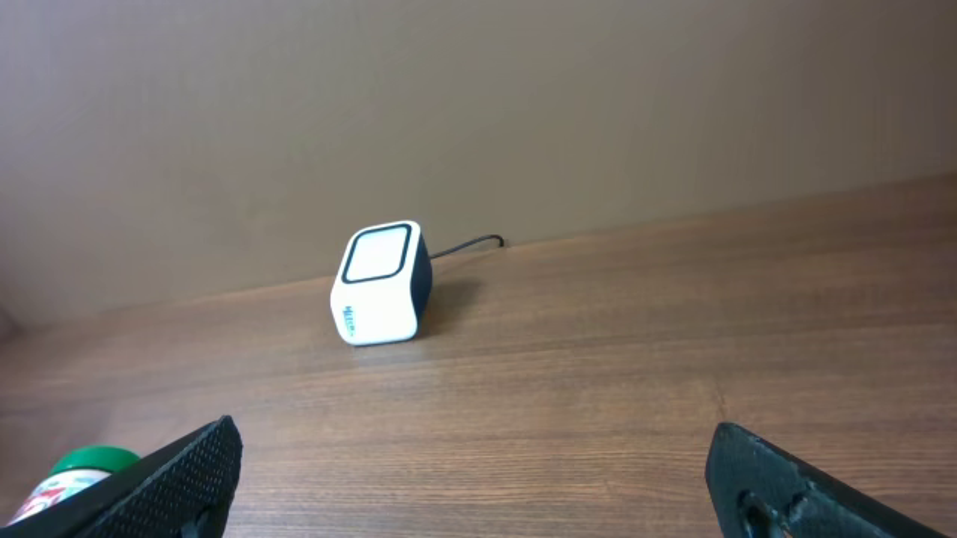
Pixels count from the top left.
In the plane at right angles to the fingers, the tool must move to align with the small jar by 270mm left and 195mm down.
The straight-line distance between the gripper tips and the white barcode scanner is 408mm.
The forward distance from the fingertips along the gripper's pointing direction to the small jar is 177mm.
